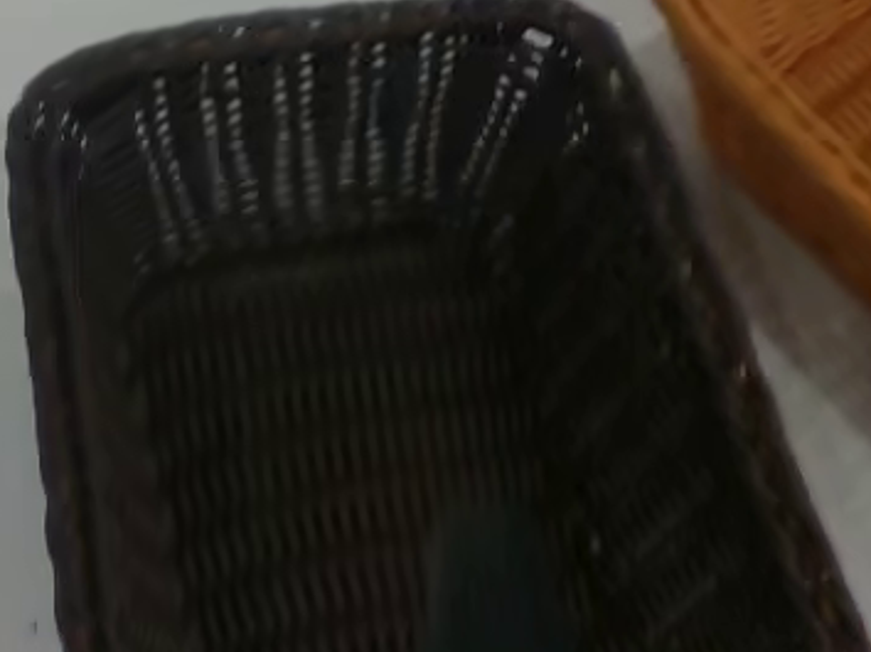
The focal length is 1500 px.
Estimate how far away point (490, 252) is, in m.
0.562
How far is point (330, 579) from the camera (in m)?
0.498
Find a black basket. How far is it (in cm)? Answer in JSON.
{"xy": [365, 269], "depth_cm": 56.0}
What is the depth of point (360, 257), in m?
0.563
